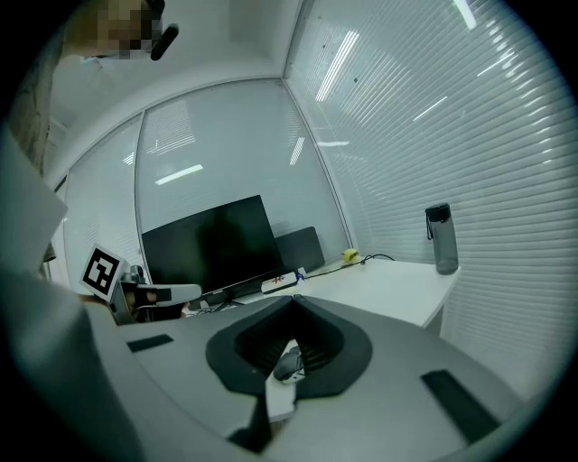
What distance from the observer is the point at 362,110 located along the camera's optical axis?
44.7 centimetres

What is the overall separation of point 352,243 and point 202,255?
32.83 inches

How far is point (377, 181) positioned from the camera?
1.786 ft

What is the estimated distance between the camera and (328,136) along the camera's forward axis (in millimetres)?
731

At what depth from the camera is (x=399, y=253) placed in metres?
0.531

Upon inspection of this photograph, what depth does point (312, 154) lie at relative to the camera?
84.8 cm

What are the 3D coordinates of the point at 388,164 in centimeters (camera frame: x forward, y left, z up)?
(45.7, -39.2, 26.2)

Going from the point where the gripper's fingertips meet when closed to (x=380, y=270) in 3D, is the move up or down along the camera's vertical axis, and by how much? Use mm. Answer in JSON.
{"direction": "down", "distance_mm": 113}

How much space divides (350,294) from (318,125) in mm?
973

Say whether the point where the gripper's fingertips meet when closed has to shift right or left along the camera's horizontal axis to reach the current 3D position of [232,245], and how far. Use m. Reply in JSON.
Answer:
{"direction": "left", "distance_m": 0.248}

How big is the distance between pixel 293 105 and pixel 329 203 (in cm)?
85.4

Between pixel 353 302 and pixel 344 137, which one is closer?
pixel 353 302

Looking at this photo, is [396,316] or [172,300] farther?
[396,316]

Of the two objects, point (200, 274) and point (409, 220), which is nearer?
point (409, 220)

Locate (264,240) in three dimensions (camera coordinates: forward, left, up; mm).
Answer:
(593, 123, -50)

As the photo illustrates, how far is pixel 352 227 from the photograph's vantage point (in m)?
0.817

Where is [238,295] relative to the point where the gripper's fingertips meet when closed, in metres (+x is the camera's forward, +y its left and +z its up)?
(0.523, 0.263, -0.285)

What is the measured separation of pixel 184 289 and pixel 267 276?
0.530 m

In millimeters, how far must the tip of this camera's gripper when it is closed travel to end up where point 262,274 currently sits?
505

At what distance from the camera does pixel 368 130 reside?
47.6 cm

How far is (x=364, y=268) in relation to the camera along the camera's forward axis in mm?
562

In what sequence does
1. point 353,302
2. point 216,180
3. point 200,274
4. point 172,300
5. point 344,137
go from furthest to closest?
point 216,180, point 344,137, point 200,274, point 353,302, point 172,300

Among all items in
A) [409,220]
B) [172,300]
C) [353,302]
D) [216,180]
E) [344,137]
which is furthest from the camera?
[216,180]

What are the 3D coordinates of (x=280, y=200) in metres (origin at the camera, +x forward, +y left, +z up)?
(0.775, 0.067, 0.164)

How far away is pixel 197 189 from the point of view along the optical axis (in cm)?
67.9

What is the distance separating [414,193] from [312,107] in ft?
2.748

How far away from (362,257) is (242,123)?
1.136 metres
